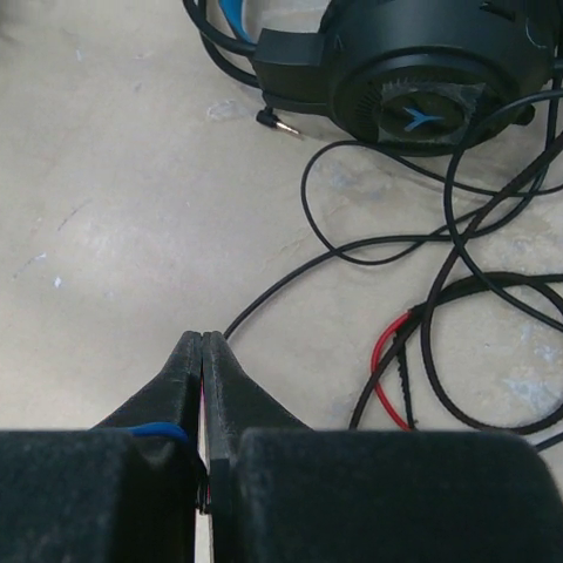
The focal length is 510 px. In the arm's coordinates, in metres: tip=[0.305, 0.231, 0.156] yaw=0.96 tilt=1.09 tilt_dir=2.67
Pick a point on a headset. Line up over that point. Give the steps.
Headset: pixel (407, 67)
Spot straight below the gripper: (274, 360)
Gap right in the picture ≈ 0.071 m
Gap up in the picture ≈ 0.113 m
Picture right, in the arm's axes = (cos(yaw), sin(yaw)) = (cos(0.96), sin(0.96)) = (0.574, 0.819)
Picture up, in the arm's axes = (-sin(yaw), cos(yaw)) = (-0.819, 0.574)
Move = gap right · picture right + gap up · picture up = 0.071 · (0.574, 0.819) + 0.113 · (-0.819, 0.574) = (-0.052, 0.123) m
Target = tip + move = (0.305, 0.231) + (-0.052, 0.123) = (0.253, 0.354) m
Distance to move = √((-0.052)² + 0.123²) = 0.134 m
Lined up before the move (within 0.02 m)? 0.134 ≥ 0.02, so no
